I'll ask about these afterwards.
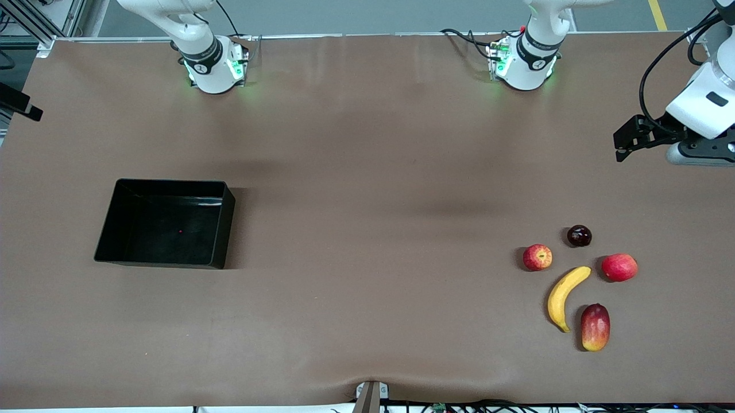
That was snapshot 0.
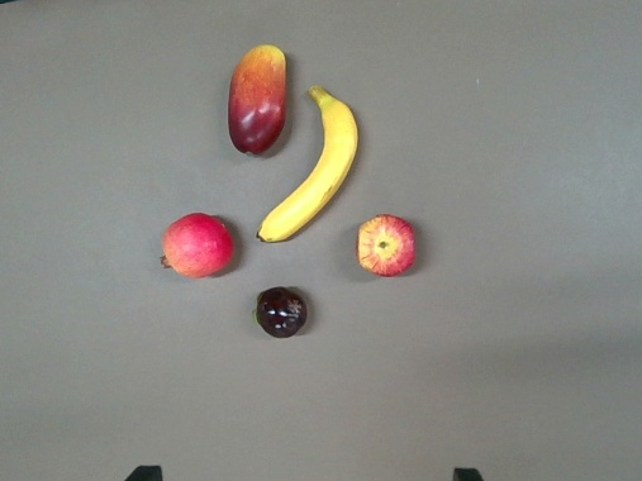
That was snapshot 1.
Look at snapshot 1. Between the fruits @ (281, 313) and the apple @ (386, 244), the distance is 14.3 cm.
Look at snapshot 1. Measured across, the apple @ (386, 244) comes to 6.3 cm.
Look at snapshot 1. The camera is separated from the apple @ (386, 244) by 53.4 cm.
